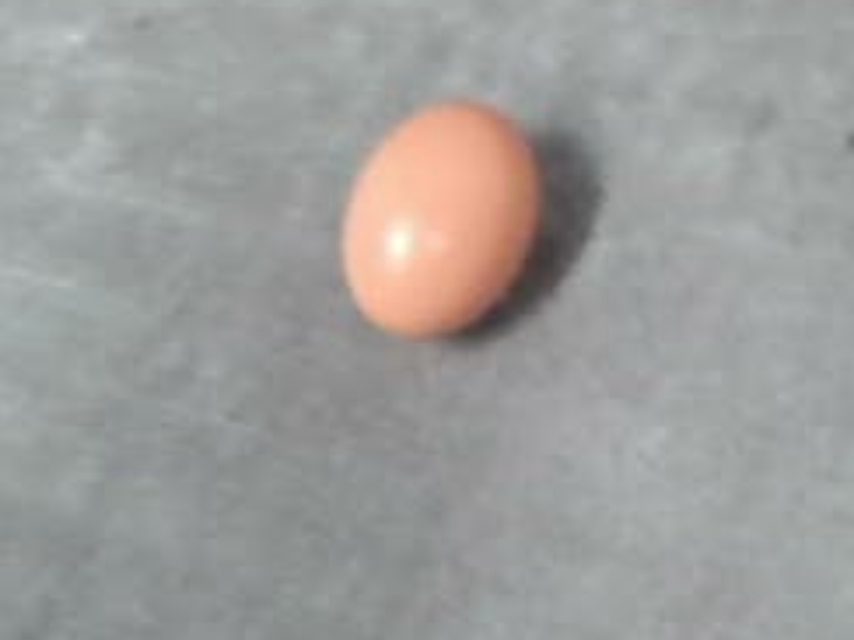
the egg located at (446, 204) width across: 0.04 meters
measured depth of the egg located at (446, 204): 0.35 meters
